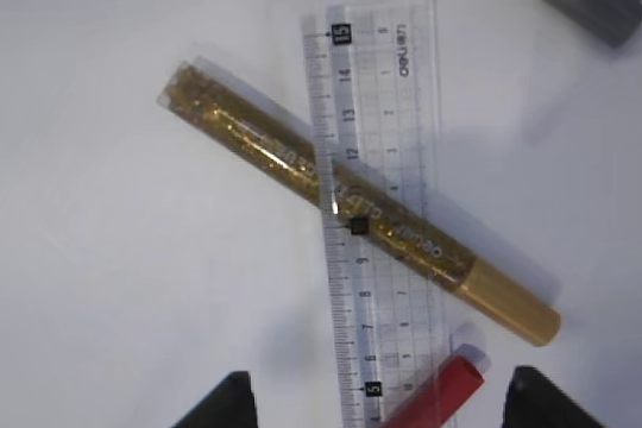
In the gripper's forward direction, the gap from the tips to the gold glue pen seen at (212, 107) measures 2.6 in.
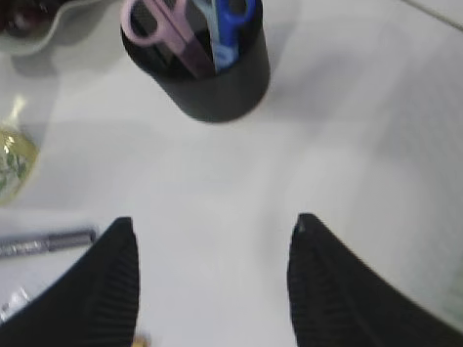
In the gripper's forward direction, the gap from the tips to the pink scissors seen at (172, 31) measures 6.8 in.
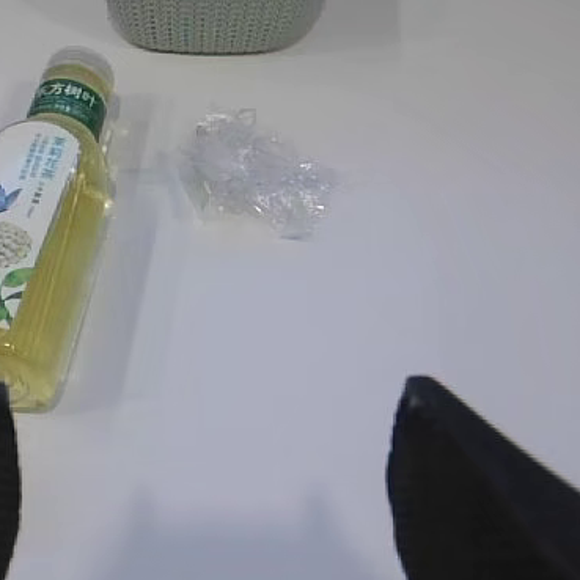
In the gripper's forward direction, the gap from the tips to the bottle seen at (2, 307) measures 7.0 in.
